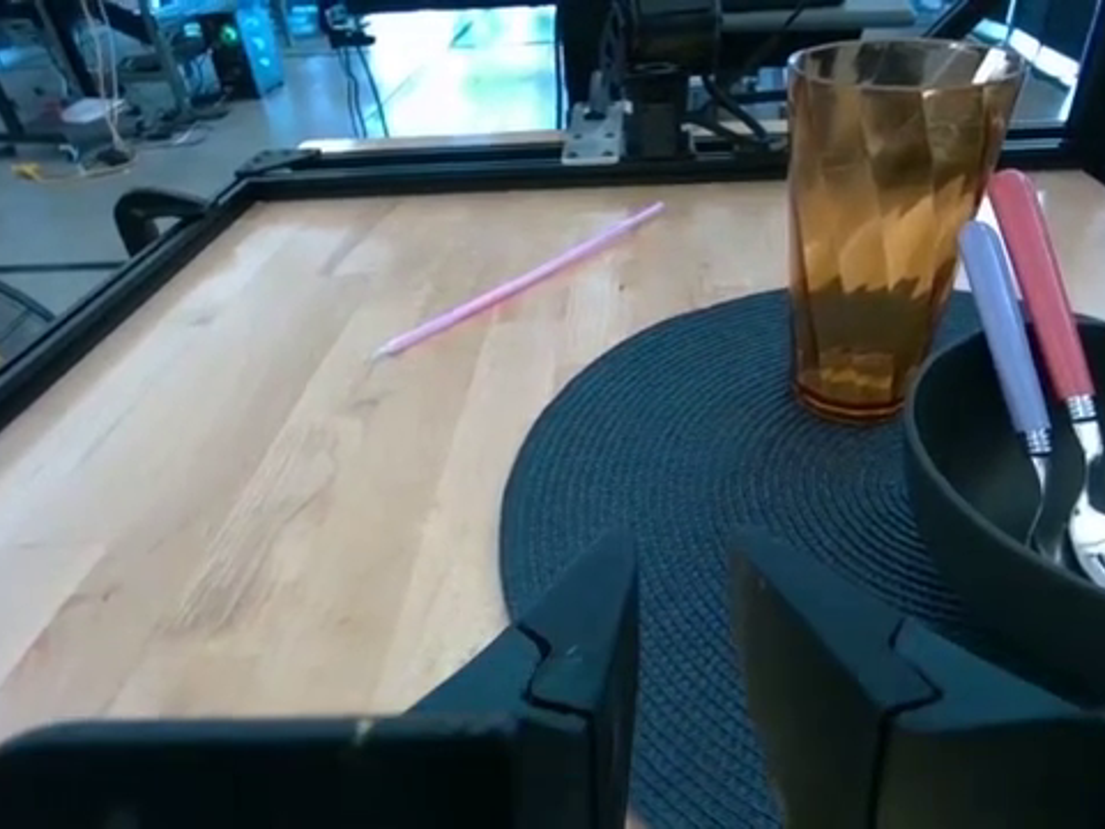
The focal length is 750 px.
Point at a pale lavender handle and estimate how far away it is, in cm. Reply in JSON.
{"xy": [1000, 312], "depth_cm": 27.8}
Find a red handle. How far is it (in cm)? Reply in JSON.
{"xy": [1050, 300], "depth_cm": 28.1}
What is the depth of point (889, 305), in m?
0.330
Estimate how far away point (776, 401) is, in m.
0.385
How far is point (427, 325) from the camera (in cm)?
46.6
